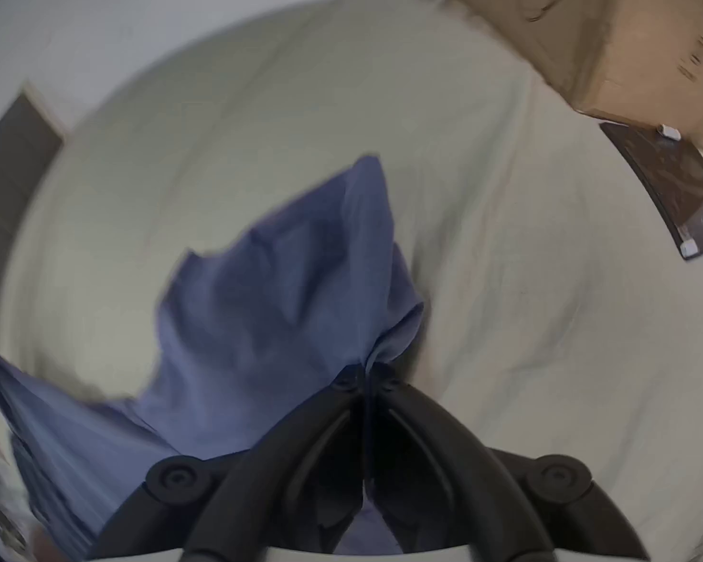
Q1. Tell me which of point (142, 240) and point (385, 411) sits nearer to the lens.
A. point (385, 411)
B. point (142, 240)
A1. A. point (385, 411)

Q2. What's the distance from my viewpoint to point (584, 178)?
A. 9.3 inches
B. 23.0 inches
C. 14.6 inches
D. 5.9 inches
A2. D. 5.9 inches

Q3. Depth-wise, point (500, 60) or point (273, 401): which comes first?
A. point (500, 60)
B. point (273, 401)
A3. B. point (273, 401)

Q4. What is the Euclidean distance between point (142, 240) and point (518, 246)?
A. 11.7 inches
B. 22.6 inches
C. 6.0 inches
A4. A. 11.7 inches

